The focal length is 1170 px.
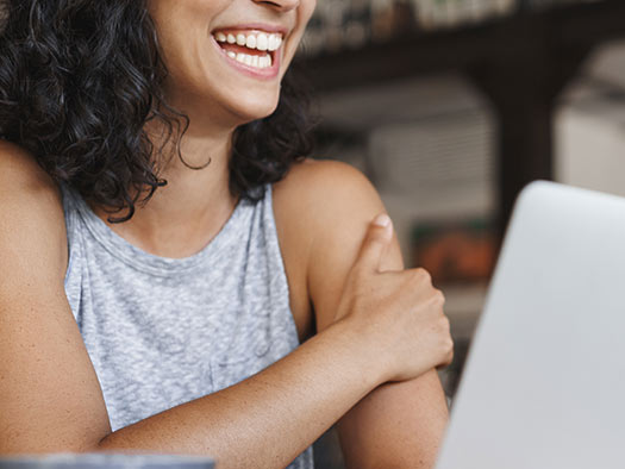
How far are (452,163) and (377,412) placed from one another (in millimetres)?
6860

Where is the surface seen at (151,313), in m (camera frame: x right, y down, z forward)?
(-0.15, 0.07, 1.12)

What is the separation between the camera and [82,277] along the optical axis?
1.09 meters

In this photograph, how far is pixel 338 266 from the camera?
3.79 feet

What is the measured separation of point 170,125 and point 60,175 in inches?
4.7

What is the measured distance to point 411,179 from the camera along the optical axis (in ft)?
26.2

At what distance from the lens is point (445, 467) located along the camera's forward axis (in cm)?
48

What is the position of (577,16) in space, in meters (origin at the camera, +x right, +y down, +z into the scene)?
(1.35, -1.12, 5.87)

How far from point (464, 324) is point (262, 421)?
666 centimetres

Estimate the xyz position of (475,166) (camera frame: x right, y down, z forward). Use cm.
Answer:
(107, -45, 766)

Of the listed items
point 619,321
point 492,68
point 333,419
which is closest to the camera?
point 619,321

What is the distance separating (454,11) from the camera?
728cm

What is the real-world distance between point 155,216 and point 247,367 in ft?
0.56

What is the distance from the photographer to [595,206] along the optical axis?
486 millimetres

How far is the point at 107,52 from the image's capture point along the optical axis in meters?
1.07

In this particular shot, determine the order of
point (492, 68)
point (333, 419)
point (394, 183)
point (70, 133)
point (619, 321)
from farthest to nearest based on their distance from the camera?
point (394, 183)
point (492, 68)
point (70, 133)
point (333, 419)
point (619, 321)

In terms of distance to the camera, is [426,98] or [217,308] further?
[426,98]

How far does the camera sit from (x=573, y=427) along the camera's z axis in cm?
52

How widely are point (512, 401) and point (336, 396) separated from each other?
36 centimetres

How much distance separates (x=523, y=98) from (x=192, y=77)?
5126 millimetres

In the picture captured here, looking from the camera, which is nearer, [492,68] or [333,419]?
[333,419]

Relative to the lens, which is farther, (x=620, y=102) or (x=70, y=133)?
(x=620, y=102)

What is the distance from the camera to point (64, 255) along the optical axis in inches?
41.5
